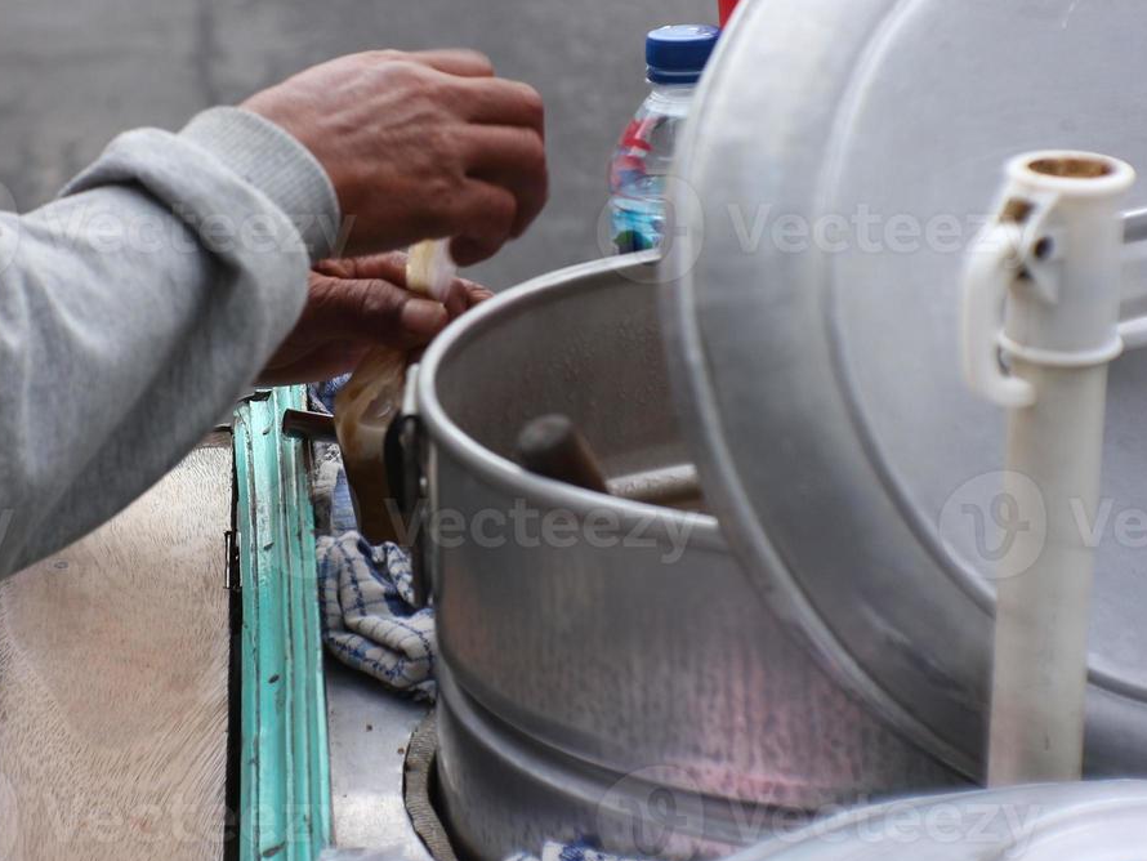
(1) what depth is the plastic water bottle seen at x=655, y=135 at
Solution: around 1.224 m
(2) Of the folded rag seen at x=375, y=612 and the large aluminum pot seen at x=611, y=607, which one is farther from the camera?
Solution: the folded rag
